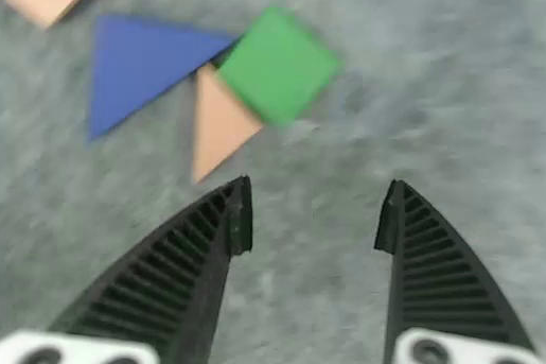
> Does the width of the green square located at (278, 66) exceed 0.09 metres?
No.
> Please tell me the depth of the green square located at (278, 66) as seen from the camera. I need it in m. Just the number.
0.189
